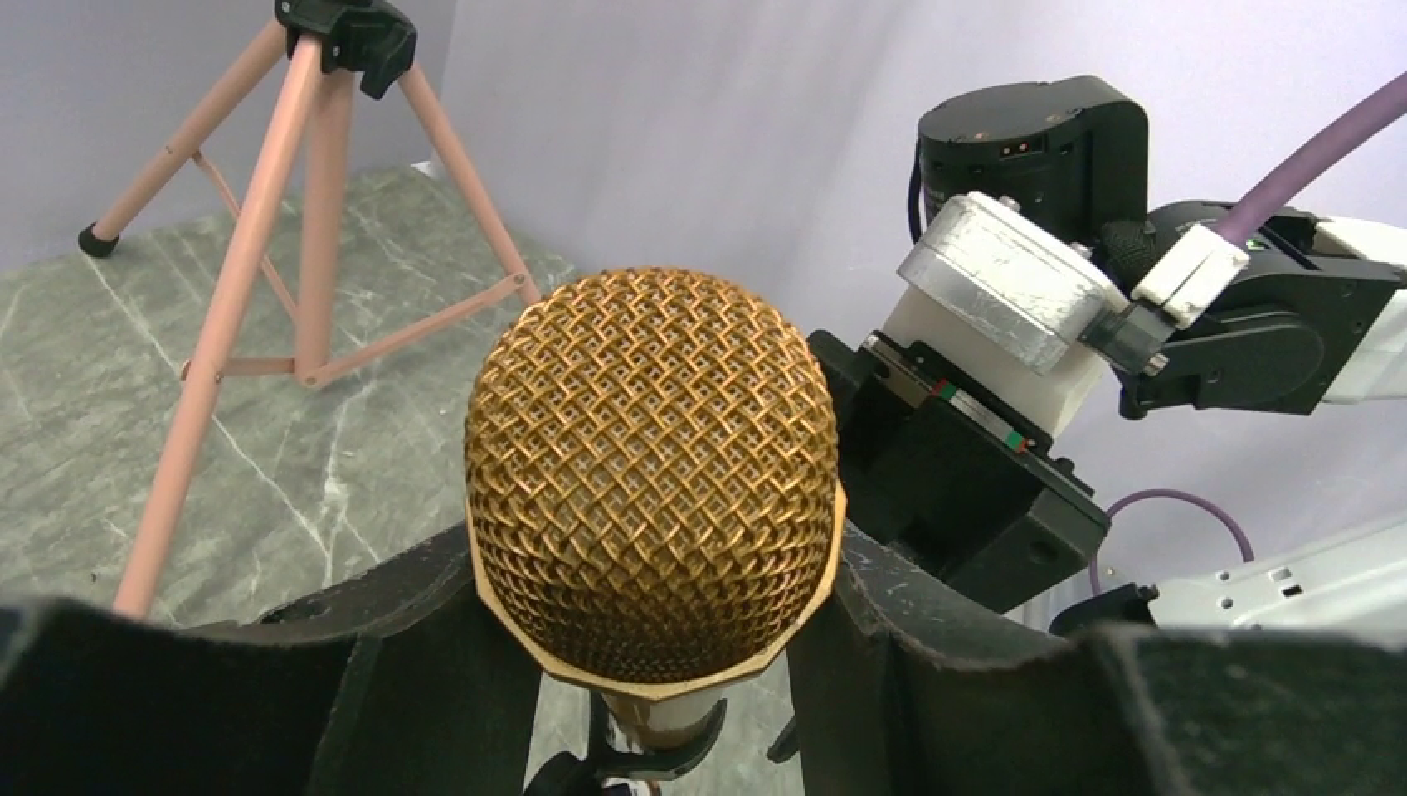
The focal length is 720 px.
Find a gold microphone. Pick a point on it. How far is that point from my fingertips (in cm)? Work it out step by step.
Where the fingertips would meet: pixel (672, 486), depth ~ 14.9 cm
Gold microphone: pixel (657, 501), depth ~ 7.8 cm
Ahead = object depth - fingertip depth = 7.8 - 14.9 = -7.1 cm
Right of the fingertips ~ 0.1 cm
Down from the fingertips ~ -0.7 cm
Distance = sqrt(ahead**2 + right**2 + down**2) = sqrt((-7.1)**2 + 0.1**2 + (-0.7)**2) = 7.1 cm
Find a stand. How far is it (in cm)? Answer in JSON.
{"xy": [339, 37], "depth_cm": 30.9}
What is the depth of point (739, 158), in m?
0.668
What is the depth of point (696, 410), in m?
0.080
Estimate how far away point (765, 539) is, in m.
0.081
